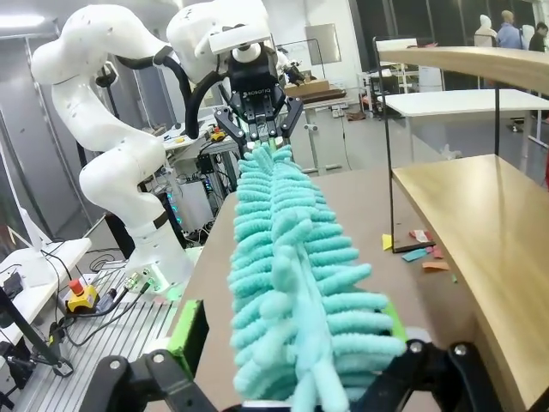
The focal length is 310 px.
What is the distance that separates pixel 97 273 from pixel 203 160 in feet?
4.62

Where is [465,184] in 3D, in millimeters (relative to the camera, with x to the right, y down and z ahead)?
(255, -41, 359)

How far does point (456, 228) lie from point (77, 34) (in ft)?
2.48

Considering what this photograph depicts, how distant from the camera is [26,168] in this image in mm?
2417

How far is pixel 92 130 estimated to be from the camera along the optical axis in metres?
0.62

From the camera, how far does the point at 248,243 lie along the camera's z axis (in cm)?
18.0

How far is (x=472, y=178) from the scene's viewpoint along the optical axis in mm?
366

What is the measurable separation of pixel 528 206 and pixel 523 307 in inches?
6.73

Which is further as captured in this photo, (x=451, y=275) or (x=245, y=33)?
(x=451, y=275)

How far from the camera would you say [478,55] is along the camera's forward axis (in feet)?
0.46

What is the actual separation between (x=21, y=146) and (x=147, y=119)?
258.4 cm

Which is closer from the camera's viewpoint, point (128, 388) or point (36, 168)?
point (128, 388)

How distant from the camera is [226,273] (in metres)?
0.59

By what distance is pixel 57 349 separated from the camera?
1.951ft

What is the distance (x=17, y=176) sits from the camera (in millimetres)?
2327

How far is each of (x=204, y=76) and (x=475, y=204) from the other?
45.6 centimetres

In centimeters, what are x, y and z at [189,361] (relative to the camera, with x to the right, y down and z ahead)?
(-3.4, 5.8, 10.8)

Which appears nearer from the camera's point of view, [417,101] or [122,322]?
[122,322]

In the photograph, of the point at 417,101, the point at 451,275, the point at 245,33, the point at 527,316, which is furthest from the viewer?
the point at 417,101

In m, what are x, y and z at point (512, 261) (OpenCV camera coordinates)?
(0.217, 0.043, 0.221)

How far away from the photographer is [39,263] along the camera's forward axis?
2.416ft

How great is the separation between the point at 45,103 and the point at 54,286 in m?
2.95

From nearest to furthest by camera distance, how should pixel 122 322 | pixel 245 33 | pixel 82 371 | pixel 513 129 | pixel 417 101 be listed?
pixel 245 33 → pixel 82 371 → pixel 122 322 → pixel 417 101 → pixel 513 129
